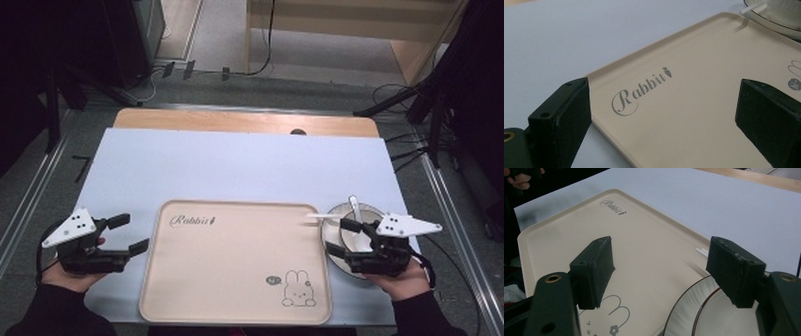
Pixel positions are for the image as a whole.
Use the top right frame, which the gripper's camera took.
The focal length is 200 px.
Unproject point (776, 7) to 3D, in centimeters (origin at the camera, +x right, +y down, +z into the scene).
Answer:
(24.3, -15.2, 41.3)

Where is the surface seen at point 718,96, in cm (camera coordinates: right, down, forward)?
(8.4, 1.6, 26.4)

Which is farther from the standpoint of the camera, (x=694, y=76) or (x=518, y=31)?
(x=518, y=31)

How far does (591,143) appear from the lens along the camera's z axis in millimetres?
194

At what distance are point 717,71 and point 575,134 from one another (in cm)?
25.6

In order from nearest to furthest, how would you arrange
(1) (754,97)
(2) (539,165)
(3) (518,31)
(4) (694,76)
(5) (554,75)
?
(2) (539,165), (1) (754,97), (5) (554,75), (4) (694,76), (3) (518,31)

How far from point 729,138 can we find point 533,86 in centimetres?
23.1

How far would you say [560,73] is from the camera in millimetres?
257

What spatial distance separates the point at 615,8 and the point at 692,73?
223mm

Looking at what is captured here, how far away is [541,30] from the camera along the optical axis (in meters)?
0.318

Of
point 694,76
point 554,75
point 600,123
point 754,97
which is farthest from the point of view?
point 694,76

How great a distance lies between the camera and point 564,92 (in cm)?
8.2

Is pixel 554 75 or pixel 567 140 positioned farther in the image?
pixel 554 75

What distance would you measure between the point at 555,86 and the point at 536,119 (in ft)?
0.637

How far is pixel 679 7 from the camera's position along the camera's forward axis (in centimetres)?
45.1

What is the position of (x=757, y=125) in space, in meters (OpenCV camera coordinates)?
(0.045, 0.018, 0.089)

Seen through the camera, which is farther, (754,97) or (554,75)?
(554,75)

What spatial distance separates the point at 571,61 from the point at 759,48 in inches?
12.42

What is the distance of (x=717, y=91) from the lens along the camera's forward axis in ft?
0.886

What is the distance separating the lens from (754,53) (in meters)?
0.356

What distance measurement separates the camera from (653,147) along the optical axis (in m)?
0.195

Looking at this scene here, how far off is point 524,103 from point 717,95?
0.230 m

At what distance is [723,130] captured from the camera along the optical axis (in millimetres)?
226
